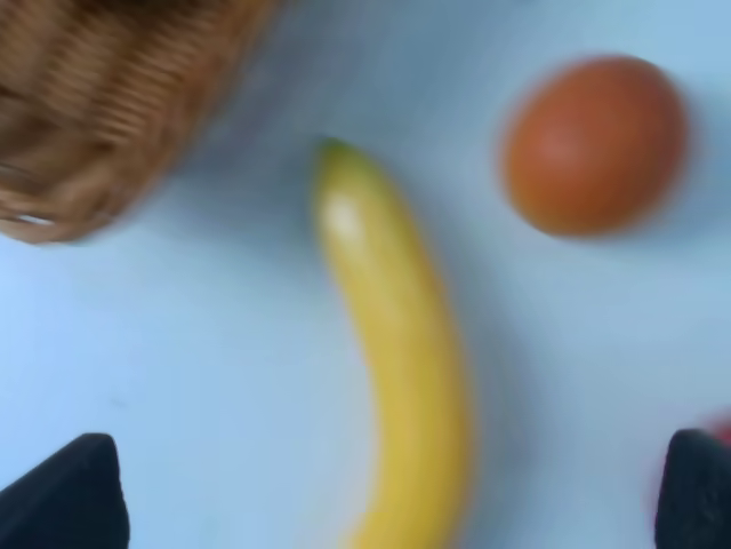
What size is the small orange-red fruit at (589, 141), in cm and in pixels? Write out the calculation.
Actual size ≈ 5.5 cm
Edges: (544, 83), (645, 213)
Apparent size = √((645 - 544)² + (213 - 83)²) = 165 px
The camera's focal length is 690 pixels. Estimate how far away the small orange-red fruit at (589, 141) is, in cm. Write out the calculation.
Depth = focal length × actual size / apparent size = 690 × 5.5 / 165 = 23.0 cm
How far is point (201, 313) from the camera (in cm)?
28.4
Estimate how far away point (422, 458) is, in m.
0.241
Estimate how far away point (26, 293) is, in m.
0.289
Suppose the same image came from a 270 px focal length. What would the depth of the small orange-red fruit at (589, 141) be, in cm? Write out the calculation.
Depth = focal length × actual size / apparent size = 270 × 5.5 / 165 = 9.0 cm
